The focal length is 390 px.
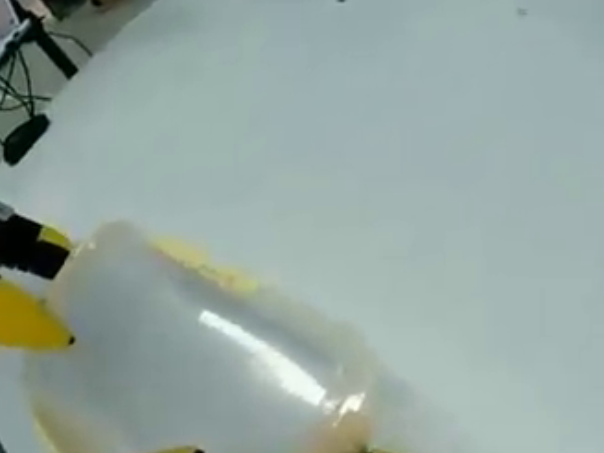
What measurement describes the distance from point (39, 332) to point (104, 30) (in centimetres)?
407.1

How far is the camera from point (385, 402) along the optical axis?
17.5 cm

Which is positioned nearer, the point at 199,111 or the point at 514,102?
the point at 514,102

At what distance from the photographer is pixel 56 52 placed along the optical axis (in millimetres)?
743

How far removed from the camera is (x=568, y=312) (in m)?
0.17

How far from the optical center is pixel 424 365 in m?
0.18

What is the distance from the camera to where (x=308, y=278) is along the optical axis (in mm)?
227

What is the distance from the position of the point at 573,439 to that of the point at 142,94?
518 millimetres

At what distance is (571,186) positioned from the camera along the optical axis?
0.20 m

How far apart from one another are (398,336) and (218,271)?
4.74 inches

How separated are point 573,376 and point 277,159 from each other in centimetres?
24.4

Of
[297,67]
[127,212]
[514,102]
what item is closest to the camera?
[514,102]

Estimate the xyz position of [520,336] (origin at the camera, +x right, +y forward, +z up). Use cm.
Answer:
(11.3, 17.1, -5.3)

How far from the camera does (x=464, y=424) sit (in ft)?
0.52

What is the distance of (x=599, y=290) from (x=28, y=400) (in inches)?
16.30

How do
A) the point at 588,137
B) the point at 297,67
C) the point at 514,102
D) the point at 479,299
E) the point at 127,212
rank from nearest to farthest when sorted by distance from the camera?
the point at 479,299, the point at 588,137, the point at 514,102, the point at 127,212, the point at 297,67

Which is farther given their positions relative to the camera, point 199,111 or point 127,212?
point 199,111

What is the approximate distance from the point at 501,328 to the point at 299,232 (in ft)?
0.44

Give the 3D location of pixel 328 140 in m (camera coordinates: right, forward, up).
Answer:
(0.020, 0.285, 0.064)

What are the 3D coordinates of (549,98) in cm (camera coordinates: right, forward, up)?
(19.4, 24.8, 10.4)

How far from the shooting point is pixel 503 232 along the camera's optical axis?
0.671 feet

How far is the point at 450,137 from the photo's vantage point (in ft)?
0.83
